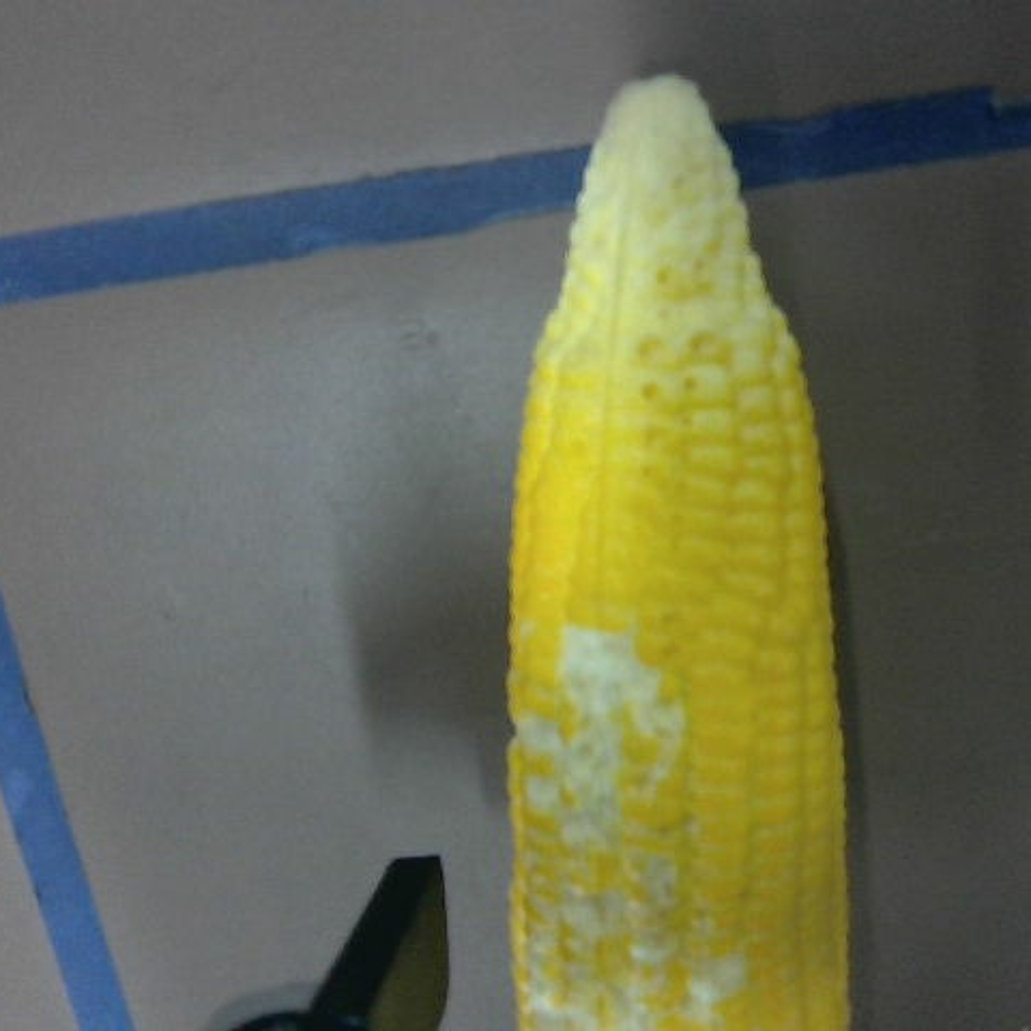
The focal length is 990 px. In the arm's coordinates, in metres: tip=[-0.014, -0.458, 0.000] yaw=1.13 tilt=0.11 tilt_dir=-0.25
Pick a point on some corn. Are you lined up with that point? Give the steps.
Corn: at (679, 901)
Going straight down, the gripper lands at: (739, 875)
Offset right in the image ≈ -0.012 m
Offset up in the image ≈ 0.018 m, ignoring height (the point only appears below the landing spot because of the viewpoint)
Image right, in the arm's axes = (cos(yaw), sin(yaw)) = (cos(1.13), sin(1.13)) = (0.427, 0.904)
Image up, in the arm's axes = (-sin(yaw), cos(yaw)) = (-0.904, 0.427)
Move = offset right * image right + offset up * image up = -0.012 * (0.427, 0.904) + 0.018 * (-0.904, 0.427) = (-0.021, -0.003) m
Goal = tip + move = (-0.014, -0.458) + (-0.021, -0.003) = (-0.035, -0.461) m
Distance to move = sqrt((-0.021)^2 + (-0.003)^2) = 0.021 m
Lined up (within 0.02 m)? 0.021 >= 0.02, so no
